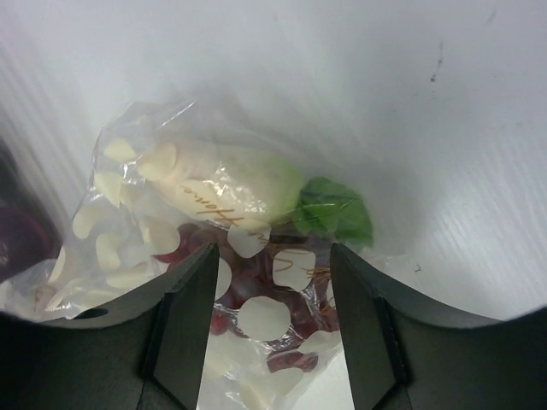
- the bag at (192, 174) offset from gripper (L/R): left: 5.3 cm
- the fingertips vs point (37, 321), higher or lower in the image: higher
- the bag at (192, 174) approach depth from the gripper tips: 7.6 cm
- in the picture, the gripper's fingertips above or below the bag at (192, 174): below
